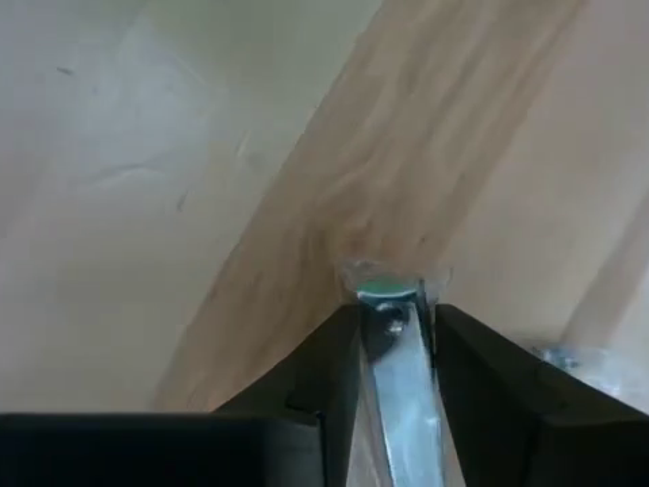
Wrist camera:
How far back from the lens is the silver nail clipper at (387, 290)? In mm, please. ~104 millimetres
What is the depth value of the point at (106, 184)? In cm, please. ~10.4 centimetres
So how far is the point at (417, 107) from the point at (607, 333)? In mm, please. ~92 millimetres
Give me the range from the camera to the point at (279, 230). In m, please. ~0.111 metres
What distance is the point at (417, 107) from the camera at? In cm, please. ~11.3 centimetres
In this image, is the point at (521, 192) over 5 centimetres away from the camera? yep
